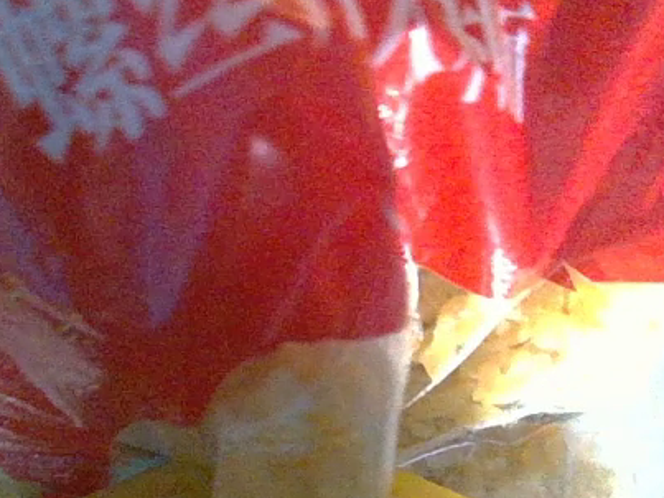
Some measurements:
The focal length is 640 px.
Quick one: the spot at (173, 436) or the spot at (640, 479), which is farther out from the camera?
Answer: The spot at (640, 479)
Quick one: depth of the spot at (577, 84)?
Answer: Roughly 7.7 cm
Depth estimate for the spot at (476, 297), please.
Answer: Roughly 7.8 cm
